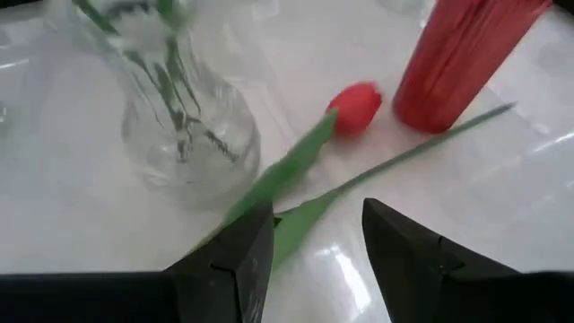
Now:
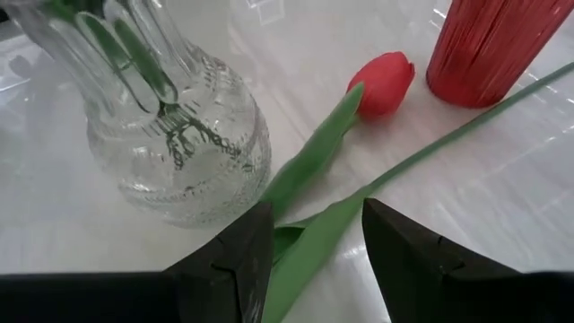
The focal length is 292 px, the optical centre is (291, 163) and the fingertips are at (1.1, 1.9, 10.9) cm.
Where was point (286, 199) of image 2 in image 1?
[271, 195]
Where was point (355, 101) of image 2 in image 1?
[331, 121]
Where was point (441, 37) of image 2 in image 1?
[404, 78]
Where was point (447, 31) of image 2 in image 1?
[408, 73]
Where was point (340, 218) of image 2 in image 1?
[311, 213]
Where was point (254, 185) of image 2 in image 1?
[244, 182]
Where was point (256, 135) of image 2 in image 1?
[252, 143]
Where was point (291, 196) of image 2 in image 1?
[274, 193]
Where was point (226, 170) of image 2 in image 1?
[226, 169]
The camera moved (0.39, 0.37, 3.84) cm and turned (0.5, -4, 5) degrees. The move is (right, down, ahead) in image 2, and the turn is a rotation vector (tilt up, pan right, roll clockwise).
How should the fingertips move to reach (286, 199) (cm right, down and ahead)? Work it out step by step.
In image 1: (271, 195)
Lens distortion: small
Without the rotation = (271, 195) rotated by (-0.5, 4, -5) degrees = (294, 198)
Shift in x = 294 - 286 = 8 px, too small to triangulate
Estimated depth: about 16.4 cm
Right of the camera = (x - centre x) * depth / focal length = (286 - 291) * 16.4 / 292 = -0.3 cm
Down from the camera = (y - centre y) * depth / focal length = (199 - 163) * 16.4 / 292 = 2.0 cm
From the fingertips = (right, down, depth) - fingertips = (-0.3, 2.0, 16.4) - (1.1, 1.9, 10.9) = (-1.4, 0.1, 5.5) cm
Would the fingertips close on that exact spot? no
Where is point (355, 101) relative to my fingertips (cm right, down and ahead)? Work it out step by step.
In image 1: (331, 121)
Lens distortion: small
Without the rotation = (331, 121) rotated by (-0.5, 4, -5) degrees = (348, 119)
Shift in y = 119 - 101 = 18 px
Pixels from centre = 119 - 163 = -44 px
Depth = (focal length * move down - pixels from centre * move ahead) / shift = (292 * 0.37 - (-44) * 3.84) / 18 = (108.04 - (-168.96)) / 18 = 277 / 18 = 15.4 cm
Right of the camera = (x - centre x) * depth / focal length = (355 - 291) * 15.4 / 292 = 3.4 cm
Down from the camera = (y - centre y) * depth / focal length = (101 - 163) * 15.4 / 292 = -3.3 cm
From the fingertips = (right, down, depth) - fingertips = (3.4, -3.3, 15.4) - (1.1, 1.9, 10.9) = (2.3, -5.2, 4.5) cm
Would the fingertips close on that exact spot? no
